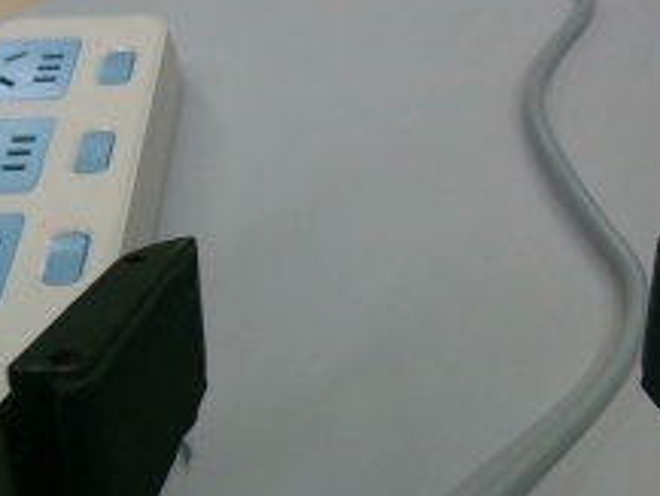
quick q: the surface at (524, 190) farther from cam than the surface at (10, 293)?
yes

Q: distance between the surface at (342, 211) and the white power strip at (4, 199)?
They're about 0.112 meters apart.

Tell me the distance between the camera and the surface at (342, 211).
Looks like 0.245 meters.

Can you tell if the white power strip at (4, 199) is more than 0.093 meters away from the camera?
yes

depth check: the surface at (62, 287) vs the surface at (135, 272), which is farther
The surface at (62, 287) is deeper.

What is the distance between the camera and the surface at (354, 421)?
Close to 0.201 meters.

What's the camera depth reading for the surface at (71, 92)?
0.242 meters from the camera.

